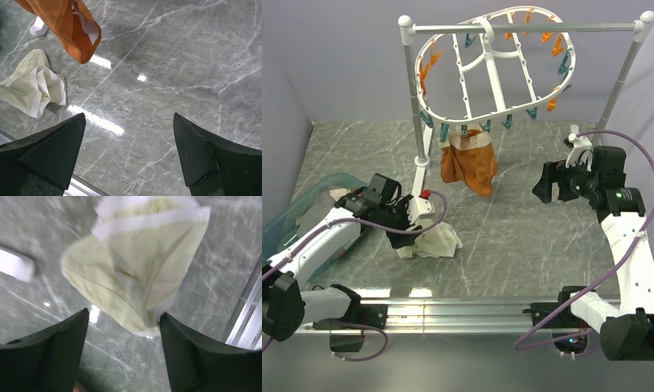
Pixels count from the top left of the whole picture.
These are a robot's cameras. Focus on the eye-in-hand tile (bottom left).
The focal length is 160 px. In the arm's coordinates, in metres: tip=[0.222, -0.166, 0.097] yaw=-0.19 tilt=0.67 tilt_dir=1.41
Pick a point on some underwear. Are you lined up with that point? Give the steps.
Underwear: pixel (135, 269)
Spot straight below the gripper: (128, 295)
Gap right in the picture: about 0.010 m
Gap up in the picture: about 0.039 m
Picture right, in the arm's axes = (cos(yaw), sin(yaw)) = (cos(-0.19), sin(-0.19)) = (0.982, -0.189)
Picture up, in the arm's axes = (-sin(yaw), cos(yaw)) = (0.189, 0.982)
Move = gap right * picture right + gap up * picture up = 0.010 * (0.982, -0.189) + 0.039 * (0.189, 0.982) = (0.017, 0.036) m
Target = tip + move = (0.222, -0.166) + (0.017, 0.036) = (0.239, -0.130) m
Distance to move = sqrt(0.017^2 + 0.036^2) = 0.040 m
Lined up (within 0.02 m)? 0.040 >= 0.02, so no
